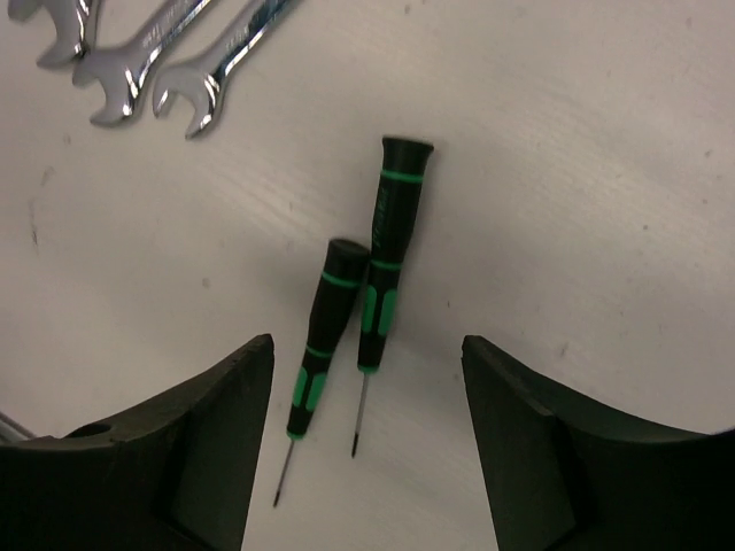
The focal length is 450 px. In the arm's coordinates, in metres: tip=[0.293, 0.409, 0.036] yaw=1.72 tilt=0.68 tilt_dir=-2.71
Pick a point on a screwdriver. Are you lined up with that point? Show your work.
Screwdriver: at (346, 264)
Going straight down, the gripper lands at: (387, 318)
Gap right in the image ~ -0.015 m
Gap up in the image ~ 0.022 m
Image right, in the arm's axes = (cos(yaw), sin(yaw)) = (cos(1.72), sin(1.72)) = (-0.149, 0.989)
Image up, in the arm's axes = (-sin(yaw), cos(yaw)) = (-0.989, -0.149)
Move = gap right * image right + gap up * image up = -0.015 * (-0.149, 0.989) + 0.022 * (-0.989, -0.149) = (-0.020, -0.018) m
Goal = tip + move = (0.293, 0.409) + (-0.020, -0.018) = (0.273, 0.391) m
Distance to move = sqrt((-0.020)**2 + (-0.018)**2) = 0.027 m
Lined up (within 0.02 m)? 0.027 >= 0.02, so no
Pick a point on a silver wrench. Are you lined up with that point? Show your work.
Silver wrench: at (75, 16)
Going straight down, the gripper lands at: (387, 318)
Gap right in the image ~ -0.133 m
Gap up in the image ~ 0.124 m
Image right, in the arm's axes = (cos(yaw), sin(yaw)) = (cos(1.72), sin(1.72)) = (-0.149, 0.989)
Image up, in the arm's axes = (-sin(yaw), cos(yaw)) = (-0.989, -0.149)
Move = gap right * image right + gap up * image up = -0.133 * (-0.149, 0.989) + 0.124 * (-0.989, -0.149) = (-0.103, -0.150) m
Goal = tip + move = (0.293, 0.409) + (-0.103, -0.150) = (0.190, 0.259) m
Distance to move = sqrt((-0.103)**2 + (-0.150)**2) = 0.182 m
Lined up (within 0.02 m)? 0.182 >= 0.02, so no
